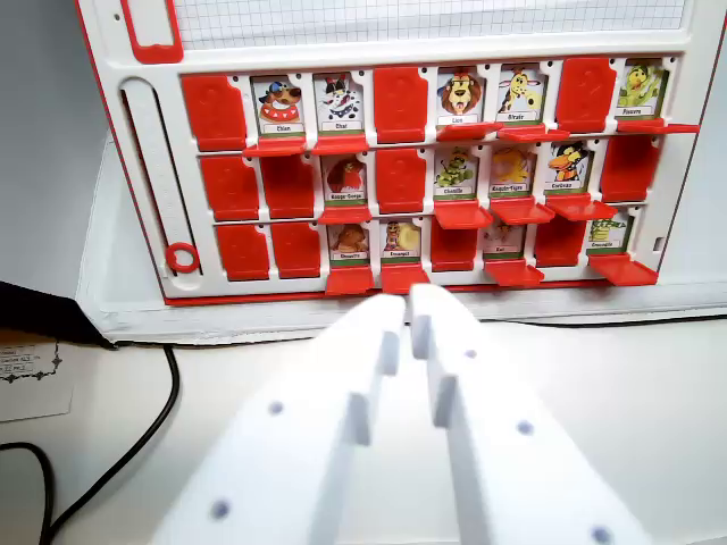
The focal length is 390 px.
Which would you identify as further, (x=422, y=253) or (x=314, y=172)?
(x=422, y=253)

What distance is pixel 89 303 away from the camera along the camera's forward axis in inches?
10.37

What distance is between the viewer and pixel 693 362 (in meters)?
0.255

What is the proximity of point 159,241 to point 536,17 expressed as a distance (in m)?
0.238

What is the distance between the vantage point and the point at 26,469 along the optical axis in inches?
9.22

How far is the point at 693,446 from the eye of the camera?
0.768 feet

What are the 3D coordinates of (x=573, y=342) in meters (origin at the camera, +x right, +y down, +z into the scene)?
(0.137, 0.056, 0.261)

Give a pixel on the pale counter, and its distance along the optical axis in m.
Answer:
(636, 375), 0.252 m

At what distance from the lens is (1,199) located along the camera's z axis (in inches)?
8.68

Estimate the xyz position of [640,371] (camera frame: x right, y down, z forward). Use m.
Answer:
(0.176, 0.073, 0.253)

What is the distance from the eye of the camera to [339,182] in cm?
23.0

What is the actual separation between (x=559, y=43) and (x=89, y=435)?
34.8cm

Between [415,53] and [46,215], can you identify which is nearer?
[415,53]

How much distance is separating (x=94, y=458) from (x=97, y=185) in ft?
0.619

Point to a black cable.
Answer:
(164, 413)

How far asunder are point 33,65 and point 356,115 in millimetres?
214

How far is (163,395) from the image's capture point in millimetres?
252

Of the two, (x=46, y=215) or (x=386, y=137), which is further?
(x=46, y=215)

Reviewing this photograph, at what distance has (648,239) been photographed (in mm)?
245

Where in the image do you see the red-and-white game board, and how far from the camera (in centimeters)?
(136, 169), 21.9 centimeters
